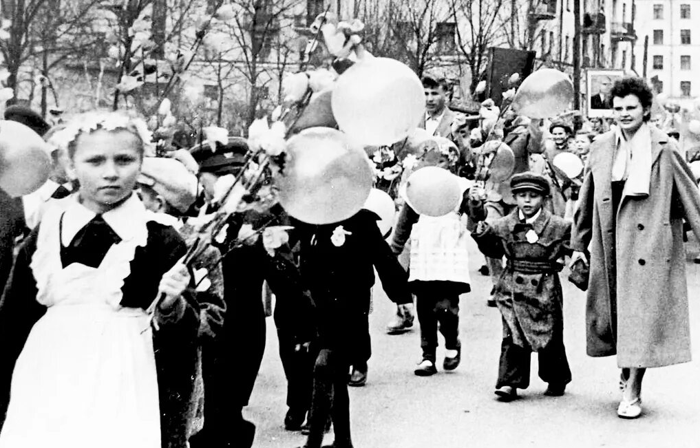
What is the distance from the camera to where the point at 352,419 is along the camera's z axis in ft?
24.4

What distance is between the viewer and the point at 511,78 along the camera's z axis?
8788 mm

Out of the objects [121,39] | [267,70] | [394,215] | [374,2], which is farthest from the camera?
[374,2]

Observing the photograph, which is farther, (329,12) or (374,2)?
(374,2)

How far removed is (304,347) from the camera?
6941 millimetres

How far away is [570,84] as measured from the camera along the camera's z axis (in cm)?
815

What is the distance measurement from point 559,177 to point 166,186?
396 inches

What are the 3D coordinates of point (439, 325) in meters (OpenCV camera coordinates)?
(0.68, 0.77, 9.56)

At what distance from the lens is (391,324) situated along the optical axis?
10969 mm

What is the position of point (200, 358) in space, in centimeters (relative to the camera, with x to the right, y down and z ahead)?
(-58, 52, 487)

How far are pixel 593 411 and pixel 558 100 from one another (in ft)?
6.36

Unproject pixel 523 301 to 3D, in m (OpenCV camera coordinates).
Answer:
(1.10, 0.49, 8.04)

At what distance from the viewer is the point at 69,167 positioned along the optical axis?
3.90 metres

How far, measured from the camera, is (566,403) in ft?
25.7

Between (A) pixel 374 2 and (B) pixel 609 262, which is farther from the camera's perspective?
(A) pixel 374 2

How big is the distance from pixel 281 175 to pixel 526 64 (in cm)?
630

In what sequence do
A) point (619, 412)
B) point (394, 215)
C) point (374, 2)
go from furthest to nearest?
point (374, 2) → point (394, 215) → point (619, 412)

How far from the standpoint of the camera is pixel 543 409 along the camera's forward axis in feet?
25.1

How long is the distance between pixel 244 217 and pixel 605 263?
3505mm

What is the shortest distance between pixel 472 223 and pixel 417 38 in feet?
54.5

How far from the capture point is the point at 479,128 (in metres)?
8.91

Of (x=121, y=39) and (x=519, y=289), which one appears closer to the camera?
(x=121, y=39)

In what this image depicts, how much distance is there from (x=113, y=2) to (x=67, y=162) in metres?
0.99
